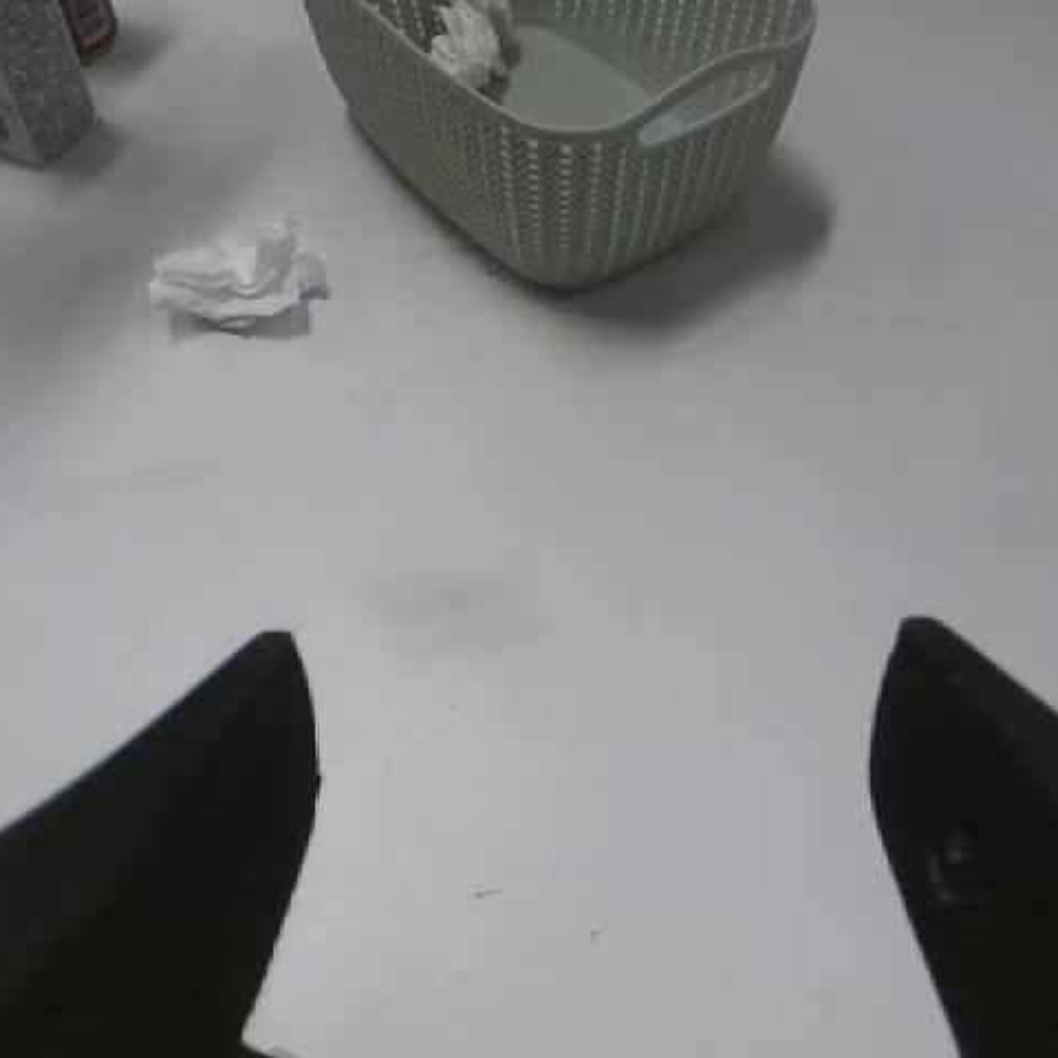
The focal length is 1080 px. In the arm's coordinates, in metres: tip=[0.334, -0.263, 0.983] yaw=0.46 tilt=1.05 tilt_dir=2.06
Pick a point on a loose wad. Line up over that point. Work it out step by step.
Loose wad: at (234, 270)
Going straight down, the gripper lands at: (632, 1037)
Gap right in the picture ≈ -0.149 m
Gap up in the picture ≈ 0.272 m
Picture right, in the arm's axes = (cos(yaw), sin(yaw)) = (cos(0.46), sin(0.46)) = (0.896, 0.444)
Picture up, in the arm's axes = (-sin(yaw), cos(yaw)) = (-0.444, 0.896)
Move = gap right × picture right + gap up × picture up = -0.149 × (0.896, 0.444) + 0.272 × (-0.444, 0.896) = (-0.254, 0.178) m
New position = tip + move = (0.334, -0.263) + (-0.254, 0.178) = (0.080, -0.085) m
Length of the move = √((-0.254)² + 0.178²) = 0.310 m
Lined up before moving (within 0.02 m)? 0.310 ≥ 0.02, so no
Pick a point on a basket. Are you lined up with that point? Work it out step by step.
Basket: at (563, 190)
Going straight down, the gripper lands at: (632, 1037)
Gap right in the picture ≈ -0.016 m
Gap up in the picture ≈ 0.260 m
Picture right, in the arm's axes = (cos(yaw), sin(yaw)) = (cos(0.46), sin(0.46)) = (0.896, 0.444)
Picture up, in the arm's axes = (-sin(yaw), cos(yaw)) = (-0.444, 0.896)
Move = gap right × picture right + gap up × picture up = -0.016 × (0.896, 0.444) + 0.260 × (-0.444, 0.896) = (-0.130, 0.226) m
New position = tip + move = (0.334, -0.263) + (-0.130, 0.226) = (0.204, -0.037) m
Length of the move = √((-0.130)² + 0.226²) = 0.261 m
Lined up (within 0.02 m)? 0.261 ≥ 0.02, so no
